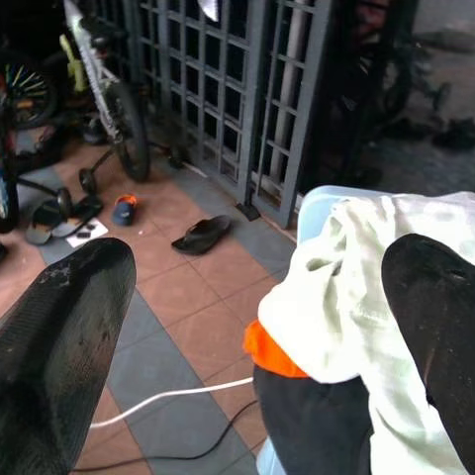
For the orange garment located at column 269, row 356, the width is 2.3 centimetres.
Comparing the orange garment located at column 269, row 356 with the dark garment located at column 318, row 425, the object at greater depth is the orange garment.
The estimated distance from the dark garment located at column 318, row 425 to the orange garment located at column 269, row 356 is 6.9 centimetres.
